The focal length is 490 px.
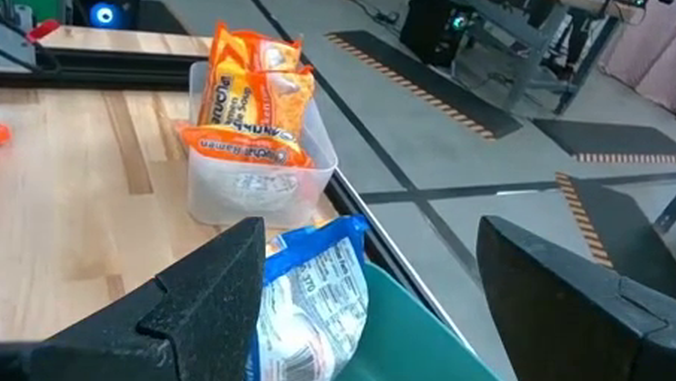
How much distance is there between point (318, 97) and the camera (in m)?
2.58

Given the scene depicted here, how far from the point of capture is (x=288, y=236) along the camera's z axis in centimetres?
31.0

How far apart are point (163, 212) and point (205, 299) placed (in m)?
0.41

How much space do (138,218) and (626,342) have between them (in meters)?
0.44

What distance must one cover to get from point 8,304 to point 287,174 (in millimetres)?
228

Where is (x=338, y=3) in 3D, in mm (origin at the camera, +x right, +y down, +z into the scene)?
(-1, -1590, 4050)

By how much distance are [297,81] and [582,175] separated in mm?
2660

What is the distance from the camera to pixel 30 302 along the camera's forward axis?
13.86 inches

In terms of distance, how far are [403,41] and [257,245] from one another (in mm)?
3827

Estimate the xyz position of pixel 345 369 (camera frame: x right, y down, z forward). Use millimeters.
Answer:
(6, 137, 383)

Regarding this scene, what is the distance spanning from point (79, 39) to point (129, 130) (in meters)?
0.21

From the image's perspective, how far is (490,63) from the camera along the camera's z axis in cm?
379.4

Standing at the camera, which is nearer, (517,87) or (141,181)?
(141,181)

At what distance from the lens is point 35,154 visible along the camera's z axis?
18.43 inches

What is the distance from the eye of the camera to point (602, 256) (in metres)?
2.13

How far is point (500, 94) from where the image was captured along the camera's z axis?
338.5cm

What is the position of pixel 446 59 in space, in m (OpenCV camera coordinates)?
(0.806, -0.973, 3.546)

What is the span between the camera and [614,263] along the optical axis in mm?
2105

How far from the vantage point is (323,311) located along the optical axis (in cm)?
32.3

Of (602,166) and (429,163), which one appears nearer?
(429,163)

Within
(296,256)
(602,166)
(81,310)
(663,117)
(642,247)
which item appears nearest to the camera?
(296,256)

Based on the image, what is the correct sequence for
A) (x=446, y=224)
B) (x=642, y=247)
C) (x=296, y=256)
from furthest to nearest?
(x=642, y=247) → (x=446, y=224) → (x=296, y=256)

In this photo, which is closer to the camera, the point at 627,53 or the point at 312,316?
the point at 312,316
